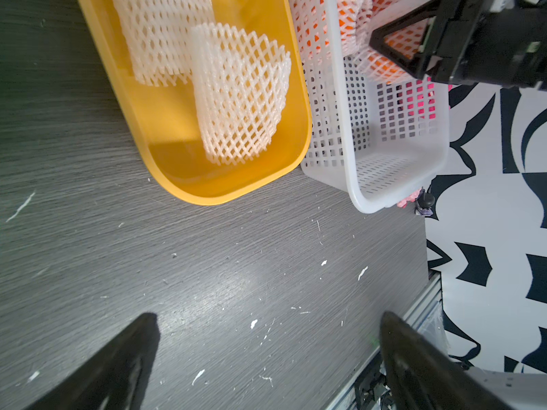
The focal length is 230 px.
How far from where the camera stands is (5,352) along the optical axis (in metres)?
0.151

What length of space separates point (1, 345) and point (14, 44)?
19.2cm

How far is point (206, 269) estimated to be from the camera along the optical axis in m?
0.240

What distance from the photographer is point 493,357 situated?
0.621 meters

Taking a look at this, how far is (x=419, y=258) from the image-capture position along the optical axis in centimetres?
58.5

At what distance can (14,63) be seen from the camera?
14.3 cm

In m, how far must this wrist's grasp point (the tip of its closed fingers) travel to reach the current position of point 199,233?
0.155

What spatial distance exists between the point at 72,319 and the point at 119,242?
0.061 meters

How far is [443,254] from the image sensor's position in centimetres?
64.3

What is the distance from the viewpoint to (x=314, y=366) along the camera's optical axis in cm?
35.9

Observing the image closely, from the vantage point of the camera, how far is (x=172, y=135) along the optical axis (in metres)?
0.207

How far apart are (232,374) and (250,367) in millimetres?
25

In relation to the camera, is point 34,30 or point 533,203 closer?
point 34,30

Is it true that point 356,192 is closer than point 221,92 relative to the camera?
No

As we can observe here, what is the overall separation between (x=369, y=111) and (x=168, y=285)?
0.393m

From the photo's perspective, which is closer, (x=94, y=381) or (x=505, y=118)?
(x=94, y=381)

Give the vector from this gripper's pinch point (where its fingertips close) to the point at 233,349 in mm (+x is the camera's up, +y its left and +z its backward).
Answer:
(-107, 42, -170)

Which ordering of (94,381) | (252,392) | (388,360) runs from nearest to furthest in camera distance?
(94,381), (388,360), (252,392)

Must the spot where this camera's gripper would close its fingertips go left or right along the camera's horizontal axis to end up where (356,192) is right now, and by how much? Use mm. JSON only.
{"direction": "right", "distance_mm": 82}

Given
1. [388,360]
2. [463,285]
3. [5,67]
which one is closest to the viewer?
[388,360]

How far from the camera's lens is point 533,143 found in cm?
46.9

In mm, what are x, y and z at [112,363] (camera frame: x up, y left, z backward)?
(-45, 49, -68)

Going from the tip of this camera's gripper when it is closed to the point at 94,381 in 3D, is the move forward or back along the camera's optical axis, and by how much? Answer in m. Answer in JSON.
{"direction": "back", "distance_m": 0.035}

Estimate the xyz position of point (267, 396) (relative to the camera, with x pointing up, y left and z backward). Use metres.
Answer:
(-0.231, 0.008, -0.303)

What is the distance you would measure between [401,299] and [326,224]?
31.8cm

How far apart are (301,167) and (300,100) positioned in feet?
0.348

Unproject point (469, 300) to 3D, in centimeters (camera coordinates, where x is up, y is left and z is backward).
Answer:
(-22.9, -50.4, -62.6)
